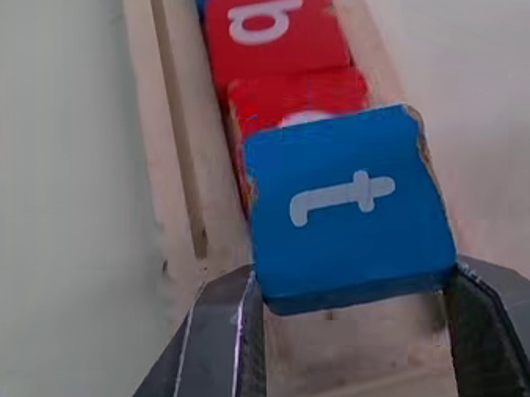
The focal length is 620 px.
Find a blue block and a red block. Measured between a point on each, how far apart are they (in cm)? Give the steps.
Blue block: at (350, 228), depth ≈ 9.6 cm
Red block: at (273, 32), depth ≈ 14.4 cm
Difference across the image ≈ 4.9 cm
Depth difference = 14.4 - 9.6 = 4.8 cm
Distance = sqrt(difference across the image^2 + depth difference^2) = sqrt(4.9^2 + 4.8^2) = 6.9 cm
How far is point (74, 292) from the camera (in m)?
0.130
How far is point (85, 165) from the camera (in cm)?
14.5
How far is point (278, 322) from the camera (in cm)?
12.1
